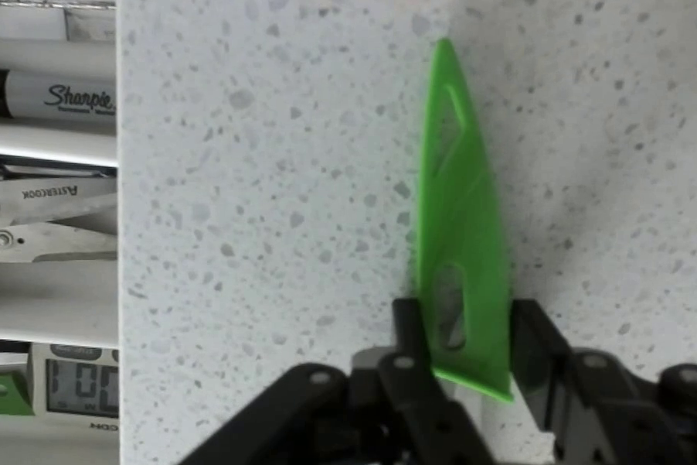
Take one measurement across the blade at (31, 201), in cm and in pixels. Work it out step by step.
Real size ≈ 2.1 cm
Edges: (29, 179), (34, 222)
Size in the image = √((34 − 29)² + (222 − 179)²) = 43 px
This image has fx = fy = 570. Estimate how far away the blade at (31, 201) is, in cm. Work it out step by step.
Distance from the camera = focal length × real size / size in the image = 570 × 2.1 / 43 = 27.8 cm
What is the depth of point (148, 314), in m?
0.166
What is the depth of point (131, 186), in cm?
15.4
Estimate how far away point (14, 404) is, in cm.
33.2
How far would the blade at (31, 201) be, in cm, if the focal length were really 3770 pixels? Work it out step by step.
Distance from the camera = focal length × real size / size in the image = 3770 × 2.1 / 43 = 184.1 cm
